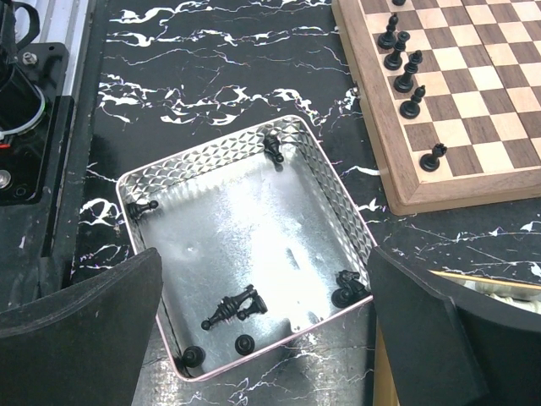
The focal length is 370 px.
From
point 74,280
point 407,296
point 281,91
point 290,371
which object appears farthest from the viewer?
point 281,91

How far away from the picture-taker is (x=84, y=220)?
0.337 meters

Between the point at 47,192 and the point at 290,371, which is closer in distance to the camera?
the point at 290,371

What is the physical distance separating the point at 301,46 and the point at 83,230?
1.013 ft

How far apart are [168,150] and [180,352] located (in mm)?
191

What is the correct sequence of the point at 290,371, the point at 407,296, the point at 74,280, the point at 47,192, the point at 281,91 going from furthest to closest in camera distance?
the point at 281,91, the point at 47,192, the point at 74,280, the point at 290,371, the point at 407,296

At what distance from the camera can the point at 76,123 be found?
38.9cm

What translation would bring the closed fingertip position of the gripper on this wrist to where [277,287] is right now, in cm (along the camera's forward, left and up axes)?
(16.2, -0.8, -5.1)

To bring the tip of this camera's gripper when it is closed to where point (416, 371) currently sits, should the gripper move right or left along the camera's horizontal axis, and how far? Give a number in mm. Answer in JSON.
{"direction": "right", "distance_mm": 42}

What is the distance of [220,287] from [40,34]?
1.238 feet

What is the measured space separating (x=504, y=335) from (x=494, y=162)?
0.329 metres

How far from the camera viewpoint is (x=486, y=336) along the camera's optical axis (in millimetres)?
69

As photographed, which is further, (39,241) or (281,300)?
(39,241)

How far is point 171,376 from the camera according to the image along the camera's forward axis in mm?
285

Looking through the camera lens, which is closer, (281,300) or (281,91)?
(281,300)

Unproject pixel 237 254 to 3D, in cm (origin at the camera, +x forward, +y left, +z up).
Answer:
(32.2, 2.9, -4.5)

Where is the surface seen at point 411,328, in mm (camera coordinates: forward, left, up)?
(105, -41, -36)

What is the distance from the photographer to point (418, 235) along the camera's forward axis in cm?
33.7

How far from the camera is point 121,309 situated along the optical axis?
0.345ft

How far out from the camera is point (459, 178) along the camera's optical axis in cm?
33.3

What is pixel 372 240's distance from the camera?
0.282 meters

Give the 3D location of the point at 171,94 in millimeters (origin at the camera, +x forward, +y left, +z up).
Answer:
(397, 107, 117)

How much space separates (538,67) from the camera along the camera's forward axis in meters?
0.389

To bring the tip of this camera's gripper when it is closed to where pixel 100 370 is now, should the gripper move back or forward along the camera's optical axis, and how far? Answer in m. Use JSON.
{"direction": "back", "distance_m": 0.057}

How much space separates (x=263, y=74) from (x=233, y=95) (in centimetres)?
4.4

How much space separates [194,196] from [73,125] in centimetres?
17.1

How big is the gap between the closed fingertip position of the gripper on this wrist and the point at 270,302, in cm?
16.9
